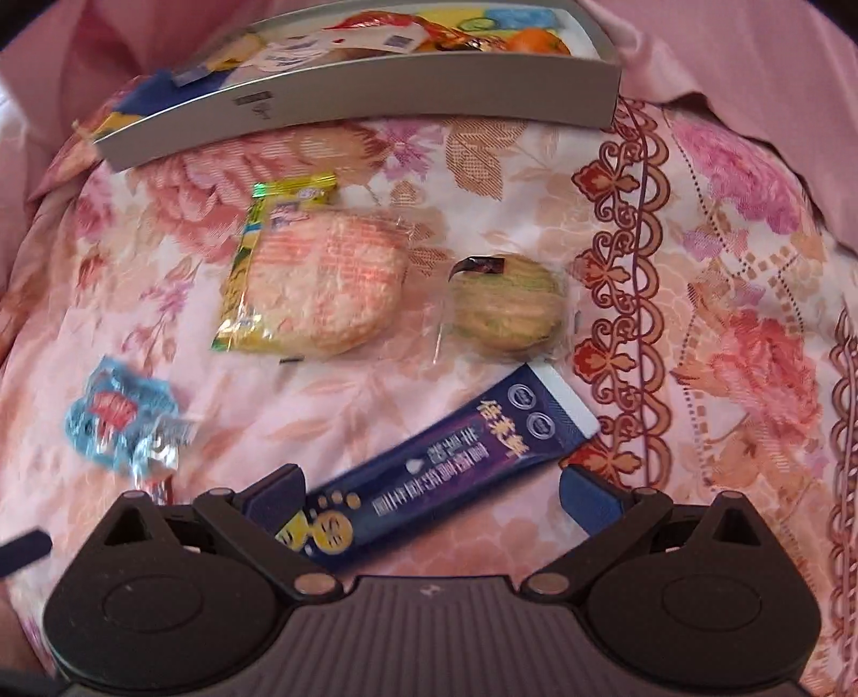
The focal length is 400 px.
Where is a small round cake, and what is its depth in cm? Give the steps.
Pixel: (507, 303)
Opposite edges: (452, 305), (564, 305)
Apparent size = 564 - 452 = 112 px
Real size ≈ 4.9 cm
Depth = focal length · real size / apparent size = 400 · 4.9 / 112 = 17.5 cm
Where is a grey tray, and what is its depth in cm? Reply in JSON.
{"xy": [429, 94], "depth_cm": 15.2}
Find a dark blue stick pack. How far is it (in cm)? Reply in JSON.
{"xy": [445, 472], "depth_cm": 15.2}
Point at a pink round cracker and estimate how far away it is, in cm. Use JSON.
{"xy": [327, 289], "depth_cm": 17.0}
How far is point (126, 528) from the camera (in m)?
0.06
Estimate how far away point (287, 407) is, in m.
0.18
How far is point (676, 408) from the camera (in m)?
0.16
